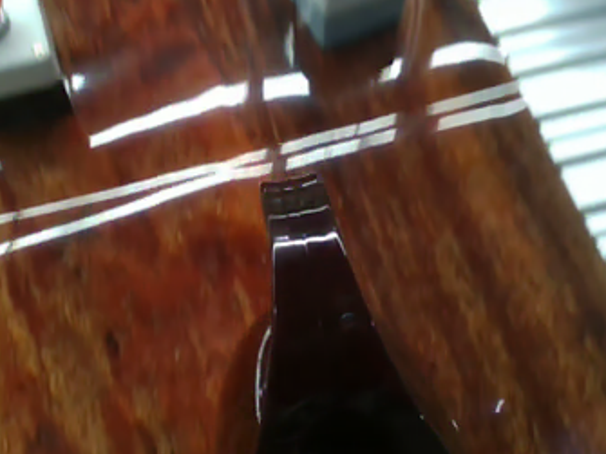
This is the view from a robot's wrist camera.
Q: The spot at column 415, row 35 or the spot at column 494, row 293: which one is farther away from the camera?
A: The spot at column 415, row 35
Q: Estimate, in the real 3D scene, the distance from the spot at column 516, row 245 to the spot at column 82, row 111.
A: 32.7 centimeters
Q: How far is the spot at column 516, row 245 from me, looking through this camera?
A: 56.8 centimeters
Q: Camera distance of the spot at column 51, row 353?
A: 52.5 centimeters
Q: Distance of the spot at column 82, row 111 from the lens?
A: 60.1 centimeters
